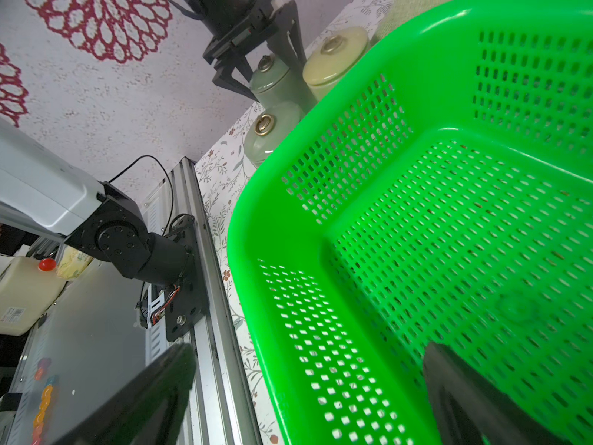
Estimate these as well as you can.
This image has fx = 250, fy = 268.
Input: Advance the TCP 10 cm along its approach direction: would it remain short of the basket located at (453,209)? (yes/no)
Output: Yes.
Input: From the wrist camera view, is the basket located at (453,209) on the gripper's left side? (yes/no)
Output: No.
